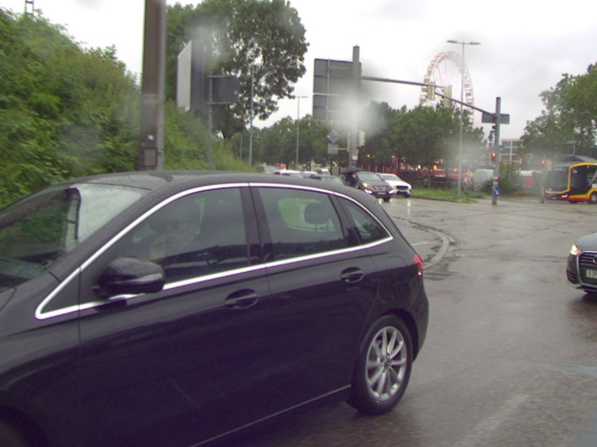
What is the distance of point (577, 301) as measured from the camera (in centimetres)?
824

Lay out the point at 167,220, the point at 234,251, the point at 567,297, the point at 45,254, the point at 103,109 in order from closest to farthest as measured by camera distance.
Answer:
the point at 167,220 < the point at 234,251 < the point at 45,254 < the point at 567,297 < the point at 103,109

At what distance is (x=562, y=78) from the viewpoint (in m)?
65.8

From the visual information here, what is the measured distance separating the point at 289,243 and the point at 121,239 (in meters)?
1.16

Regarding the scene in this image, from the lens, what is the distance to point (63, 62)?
14.5 m

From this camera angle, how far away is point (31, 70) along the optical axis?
50.2ft

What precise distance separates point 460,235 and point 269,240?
14.3 m

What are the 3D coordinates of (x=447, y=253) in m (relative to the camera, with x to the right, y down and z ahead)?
(3.10, 0.59, 13.45)

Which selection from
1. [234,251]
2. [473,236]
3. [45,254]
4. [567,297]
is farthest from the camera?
[473,236]

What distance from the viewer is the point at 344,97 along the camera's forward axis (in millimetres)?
25242

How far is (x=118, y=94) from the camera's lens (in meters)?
15.6

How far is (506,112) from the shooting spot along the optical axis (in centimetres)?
3898

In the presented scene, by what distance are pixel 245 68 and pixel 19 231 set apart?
123 feet

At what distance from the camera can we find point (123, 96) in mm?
15479

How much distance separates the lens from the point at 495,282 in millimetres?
9742

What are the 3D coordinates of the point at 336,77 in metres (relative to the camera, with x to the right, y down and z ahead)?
(1.50, -5.67, 25.09)

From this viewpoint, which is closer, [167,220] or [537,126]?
[167,220]

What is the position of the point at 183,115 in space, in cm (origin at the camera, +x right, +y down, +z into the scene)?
(-343, -307, 1817)

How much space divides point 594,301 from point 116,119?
36.2 ft

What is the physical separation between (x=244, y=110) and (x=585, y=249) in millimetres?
36035

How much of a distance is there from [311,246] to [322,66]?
2145cm

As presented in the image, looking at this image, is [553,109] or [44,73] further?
[553,109]

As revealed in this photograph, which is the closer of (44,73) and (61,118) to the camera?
(61,118)
